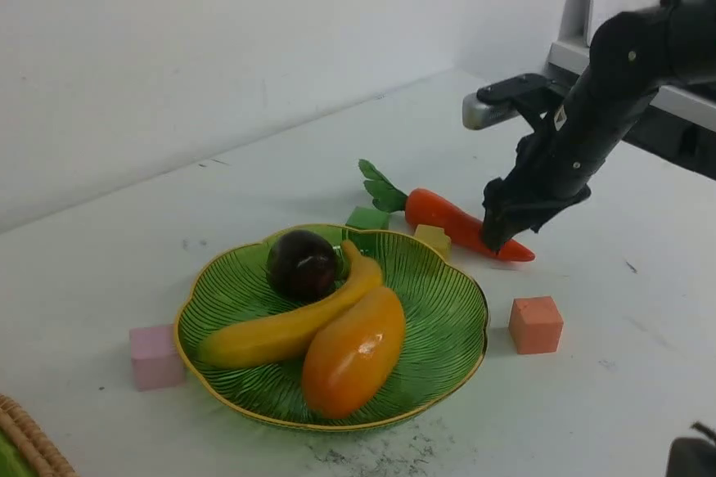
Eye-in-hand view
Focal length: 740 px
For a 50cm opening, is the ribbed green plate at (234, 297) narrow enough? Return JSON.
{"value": true}

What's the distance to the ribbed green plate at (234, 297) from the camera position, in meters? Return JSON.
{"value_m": 0.636}

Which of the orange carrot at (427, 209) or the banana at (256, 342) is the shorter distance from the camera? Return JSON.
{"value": "banana"}

